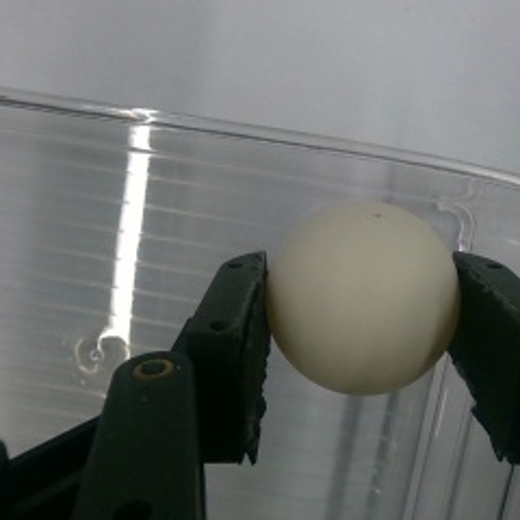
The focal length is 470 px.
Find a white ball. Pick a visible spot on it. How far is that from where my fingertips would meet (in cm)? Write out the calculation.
Where the fingertips would meet: at (358, 291), depth ≈ 11.4 cm
White ball: at (360, 276), depth ≈ 7.6 cm
Forward = object depth - fingertip depth = 7.6 - 11.4 = -3.8 cm
Right of the fingertips ≈ -0.3 cm
Down from the fingertips ≈ -0.5 cm
Distance = sqrt(forward^2 + right^2 + down^2) = sqrt((-3.8)^2 + (-0.3)^2 + (-0.5)^2) = 3.8 cm
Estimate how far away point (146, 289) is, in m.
0.18
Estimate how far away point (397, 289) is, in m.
0.08
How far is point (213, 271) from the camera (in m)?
0.18
